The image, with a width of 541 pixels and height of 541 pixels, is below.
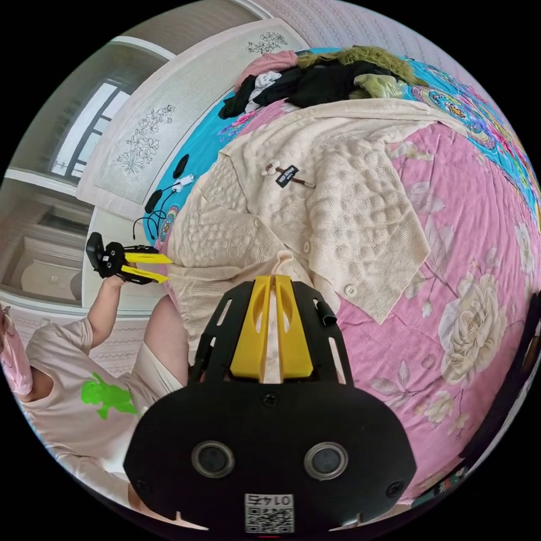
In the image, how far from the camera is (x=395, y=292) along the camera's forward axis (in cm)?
19.6

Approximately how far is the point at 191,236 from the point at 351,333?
0.46 meters

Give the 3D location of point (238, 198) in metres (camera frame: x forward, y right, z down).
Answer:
(0.370, -0.079, -0.195)

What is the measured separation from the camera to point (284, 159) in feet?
0.92

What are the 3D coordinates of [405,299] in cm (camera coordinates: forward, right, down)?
(18.7, 21.2, 3.8)

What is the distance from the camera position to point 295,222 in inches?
10.76

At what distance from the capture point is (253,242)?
0.30 m

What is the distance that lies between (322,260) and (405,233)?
15.0 cm

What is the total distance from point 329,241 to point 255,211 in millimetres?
189

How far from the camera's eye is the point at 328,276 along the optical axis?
0.689ft

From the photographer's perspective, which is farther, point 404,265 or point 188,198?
point 188,198

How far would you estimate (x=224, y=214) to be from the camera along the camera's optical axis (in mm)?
374

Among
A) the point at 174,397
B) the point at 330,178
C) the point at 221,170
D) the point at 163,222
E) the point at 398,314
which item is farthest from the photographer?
the point at 163,222

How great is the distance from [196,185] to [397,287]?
0.61 m

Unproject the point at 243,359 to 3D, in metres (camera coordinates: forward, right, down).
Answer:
(0.062, -0.011, 0.037)

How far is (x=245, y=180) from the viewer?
1.186 feet

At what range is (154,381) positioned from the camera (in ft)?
1.11

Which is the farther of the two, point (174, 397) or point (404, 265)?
point (404, 265)

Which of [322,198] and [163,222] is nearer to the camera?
[322,198]

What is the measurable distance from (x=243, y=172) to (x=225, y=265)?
0.857 feet

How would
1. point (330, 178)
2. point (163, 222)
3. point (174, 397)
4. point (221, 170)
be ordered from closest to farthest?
point (174, 397)
point (330, 178)
point (221, 170)
point (163, 222)

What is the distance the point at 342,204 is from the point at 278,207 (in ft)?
0.41

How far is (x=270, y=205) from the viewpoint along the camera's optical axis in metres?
0.30
